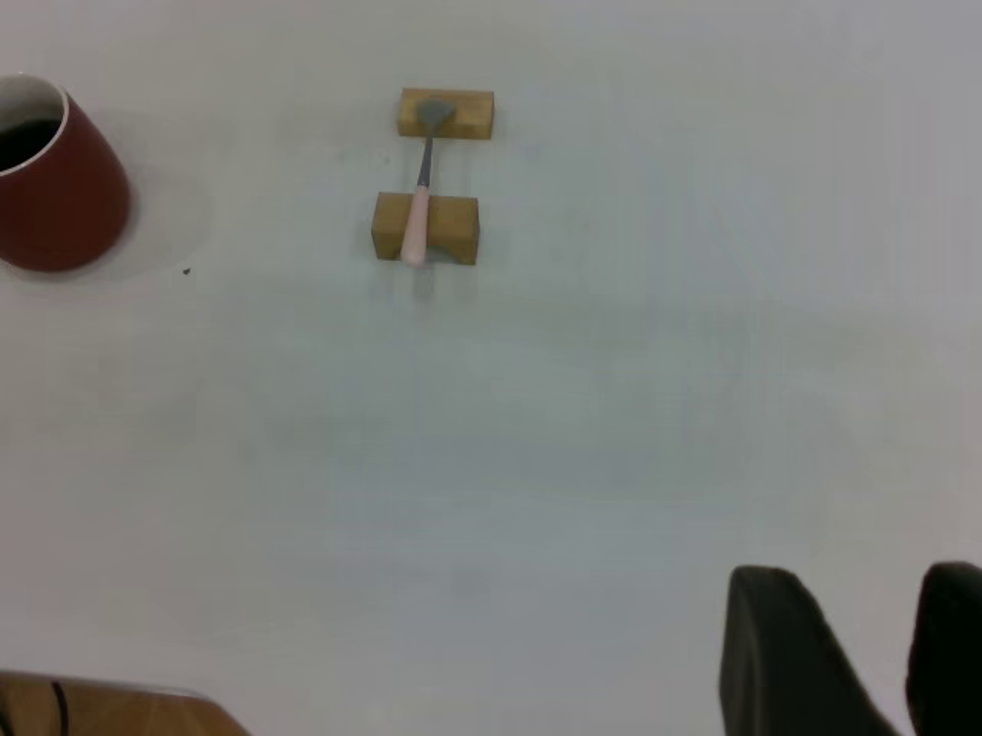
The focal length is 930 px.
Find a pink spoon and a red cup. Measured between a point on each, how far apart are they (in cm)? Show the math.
Pink spoon: pixel (415, 215), depth ≈ 54.1 cm
Red cup: pixel (57, 192), depth ≈ 52.3 cm
Difference across the image ≈ 19.7 cm
Depth difference = 54.1 - 52.3 = 1.8 cm
Total distance = √(difference across the image² + depth difference²) = √(19.7² + 1.8²) = 19.8 cm
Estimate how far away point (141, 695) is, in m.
0.443
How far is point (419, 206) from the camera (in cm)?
54.5
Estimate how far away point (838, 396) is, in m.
0.518
